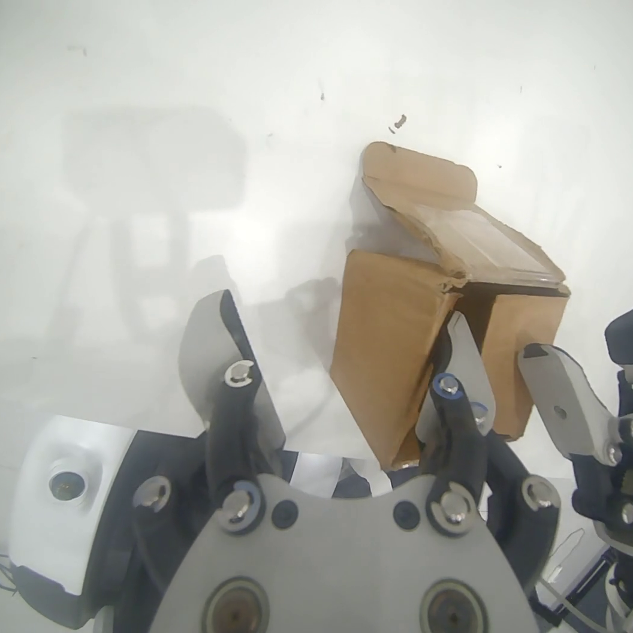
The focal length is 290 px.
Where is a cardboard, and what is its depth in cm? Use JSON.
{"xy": [490, 273], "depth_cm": 10.5}
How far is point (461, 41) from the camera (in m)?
0.15
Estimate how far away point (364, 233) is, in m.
0.17
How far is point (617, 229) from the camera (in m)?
0.25
